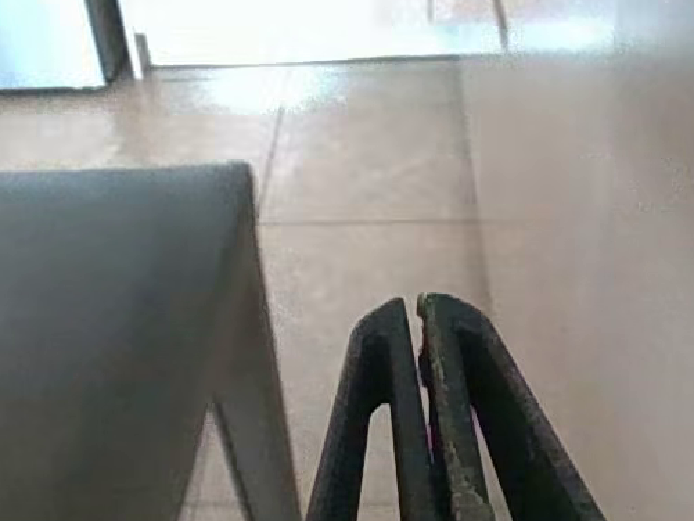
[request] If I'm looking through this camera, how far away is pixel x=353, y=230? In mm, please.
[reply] Depth: 1502 millimeters.
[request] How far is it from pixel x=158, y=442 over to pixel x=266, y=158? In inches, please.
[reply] Roughly 55.8 inches in a straight line.
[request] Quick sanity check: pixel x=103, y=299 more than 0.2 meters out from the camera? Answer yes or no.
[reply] yes
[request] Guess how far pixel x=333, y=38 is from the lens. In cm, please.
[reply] Roughly 196.8 centimeters from the viewpoint.
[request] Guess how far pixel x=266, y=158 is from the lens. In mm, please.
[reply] Roughly 1721 millimeters.
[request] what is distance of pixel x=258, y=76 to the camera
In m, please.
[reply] Approximately 1.995 meters.
